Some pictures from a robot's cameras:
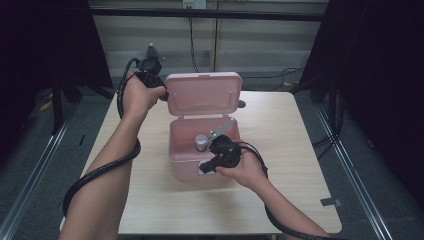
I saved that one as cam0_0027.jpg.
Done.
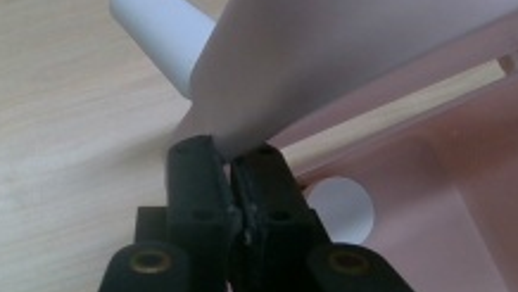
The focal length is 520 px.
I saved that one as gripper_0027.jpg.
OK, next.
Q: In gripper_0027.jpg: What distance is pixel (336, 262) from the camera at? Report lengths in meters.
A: 0.077 m
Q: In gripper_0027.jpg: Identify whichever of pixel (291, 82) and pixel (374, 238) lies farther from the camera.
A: Pixel (374, 238)
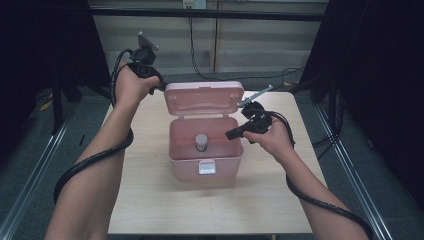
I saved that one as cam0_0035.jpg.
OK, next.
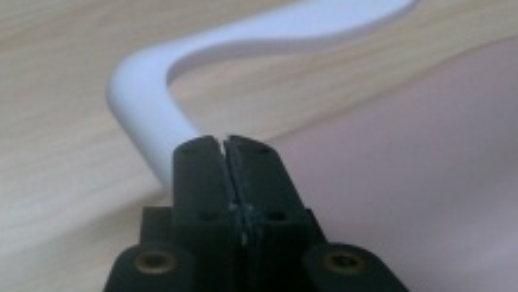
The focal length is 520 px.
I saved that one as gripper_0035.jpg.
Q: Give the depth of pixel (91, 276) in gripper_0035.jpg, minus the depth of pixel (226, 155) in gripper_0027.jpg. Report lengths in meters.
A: 0.208 m
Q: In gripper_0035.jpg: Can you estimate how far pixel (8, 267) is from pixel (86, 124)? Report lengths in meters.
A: 0.108 m
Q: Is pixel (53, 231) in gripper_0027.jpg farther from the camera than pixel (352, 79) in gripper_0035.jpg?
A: No
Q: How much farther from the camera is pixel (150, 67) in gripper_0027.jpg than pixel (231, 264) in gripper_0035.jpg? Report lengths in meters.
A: 0.256 m
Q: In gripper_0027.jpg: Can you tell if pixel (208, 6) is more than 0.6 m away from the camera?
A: No
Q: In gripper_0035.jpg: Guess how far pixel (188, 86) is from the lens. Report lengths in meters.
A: 0.385 m
